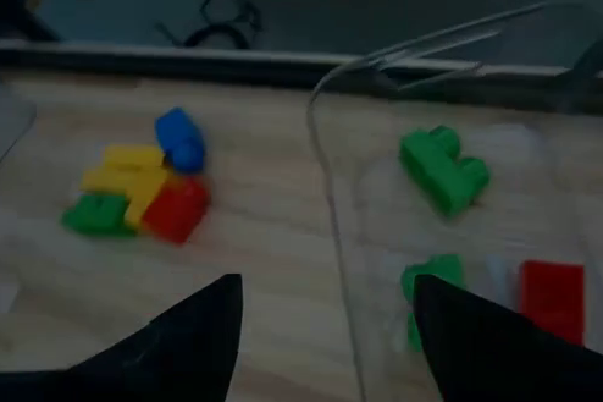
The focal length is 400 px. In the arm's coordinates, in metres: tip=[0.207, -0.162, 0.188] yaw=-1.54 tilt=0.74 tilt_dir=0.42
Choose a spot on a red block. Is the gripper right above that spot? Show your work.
Red block: pixel (552, 280)
Going straight down, the gripper lands at: (400, 328)
Offset right in the image ~ 0.096 m
Offset up in the image ~ 0.025 m
Image right, in the arm's axes = (cos(yaw), sin(yaw)) = (cos(-1.54), sin(-1.54)) = (0.031, -1.000)
Image up, in the arm's axes = (-sin(yaw), cos(yaw)) = (1.000, 0.031)
Move = offset right * image right + offset up * image up = 0.096 * (0.031, -1.000) + 0.025 * (1.000, 0.031) = (0.028, -0.095) m
Target = tip + move = (0.207, -0.162) + (0.028, -0.095) = (0.235, -0.257) m
Length of the move = sqrt(0.028**2 + (-0.095)**2) = 0.099 m
Lined up (within 0.02 m)? 0.099 >= 0.02, so no
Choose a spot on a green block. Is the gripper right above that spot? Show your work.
Green block: pixel (93, 218)
Going straight down, the gripper lands at: (400, 328)
Offset right in the image ~ -0.268 m
Offset up in the image ~ 0.103 m
Image right, in the arm's axes = (cos(yaw), sin(yaw)) = (cos(-1.54), sin(-1.54)) = (0.031, -1.000)
Image up, in the arm's axes = (-sin(yaw), cos(yaw)) = (1.000, 0.031)
Move = offset right * image right + offset up * image up = -0.268 * (0.031, -1.000) + 0.103 * (1.000, 0.031) = (0.095, 0.271) m
Target = tip + move = (0.207, -0.162) + (0.095, 0.271) = (0.302, 0.109) m
Length of the move = sqrt(0.095**2 + 0.271**2) = 0.287 m
Lined up (within 0.02 m)? 0.287 >= 0.02, so no
